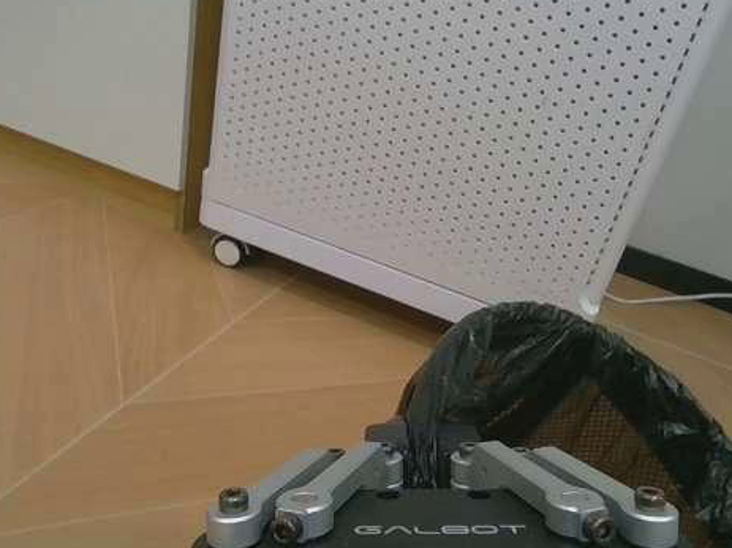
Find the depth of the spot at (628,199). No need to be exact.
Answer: 26 inches
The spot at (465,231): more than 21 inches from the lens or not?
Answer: yes
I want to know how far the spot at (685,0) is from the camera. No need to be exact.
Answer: 23 inches
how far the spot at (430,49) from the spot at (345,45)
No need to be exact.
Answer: 4 inches
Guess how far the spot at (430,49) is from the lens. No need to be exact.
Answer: 27 inches
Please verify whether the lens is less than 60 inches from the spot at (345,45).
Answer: yes
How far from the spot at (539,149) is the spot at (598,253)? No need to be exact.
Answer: 5 inches
